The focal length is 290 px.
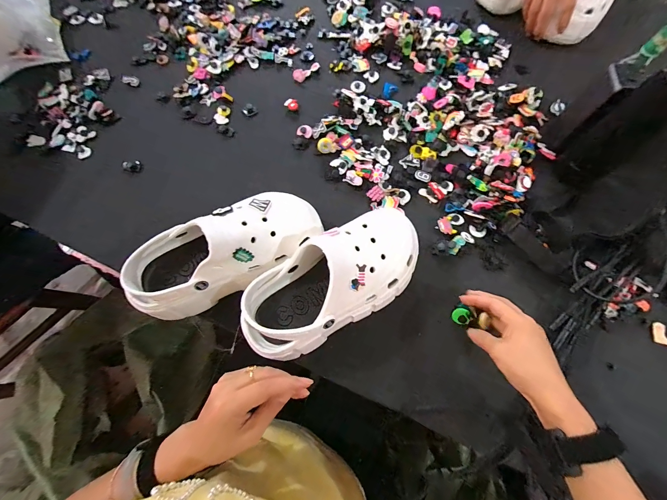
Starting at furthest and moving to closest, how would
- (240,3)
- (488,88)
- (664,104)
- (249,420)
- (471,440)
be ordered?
(471,440) → (240,3) → (488,88) → (664,104) → (249,420)

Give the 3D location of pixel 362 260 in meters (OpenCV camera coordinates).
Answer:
(0.033, 0.012, 0.335)

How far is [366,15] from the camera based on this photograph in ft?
1.938

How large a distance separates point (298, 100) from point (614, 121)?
0.496 metres

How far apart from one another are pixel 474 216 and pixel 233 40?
0.546 meters

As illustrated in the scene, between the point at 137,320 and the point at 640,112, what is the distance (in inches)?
41.69

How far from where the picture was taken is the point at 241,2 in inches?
23.62

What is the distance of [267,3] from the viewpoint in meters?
0.598

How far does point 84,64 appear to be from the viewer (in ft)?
1.728

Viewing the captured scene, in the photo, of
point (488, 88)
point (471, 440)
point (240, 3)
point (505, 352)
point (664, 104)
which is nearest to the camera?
point (505, 352)

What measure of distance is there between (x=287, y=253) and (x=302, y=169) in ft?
0.591

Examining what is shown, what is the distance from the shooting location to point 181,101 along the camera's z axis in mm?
514

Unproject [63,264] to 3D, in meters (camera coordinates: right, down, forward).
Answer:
(-0.613, 0.032, 0.659)

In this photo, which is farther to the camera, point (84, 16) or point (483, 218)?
point (84, 16)

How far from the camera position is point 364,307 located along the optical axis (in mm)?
354

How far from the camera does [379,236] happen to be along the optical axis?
35.8 centimetres

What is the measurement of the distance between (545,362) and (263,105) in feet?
1.821

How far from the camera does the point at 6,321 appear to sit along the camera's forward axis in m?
0.754

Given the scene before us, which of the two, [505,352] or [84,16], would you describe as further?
[84,16]

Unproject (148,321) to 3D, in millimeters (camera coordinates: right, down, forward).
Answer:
(-473, 183, 743)

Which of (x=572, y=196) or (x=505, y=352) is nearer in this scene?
(x=505, y=352)

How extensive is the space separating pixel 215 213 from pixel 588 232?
0.505m

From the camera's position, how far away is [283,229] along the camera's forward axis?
366 millimetres
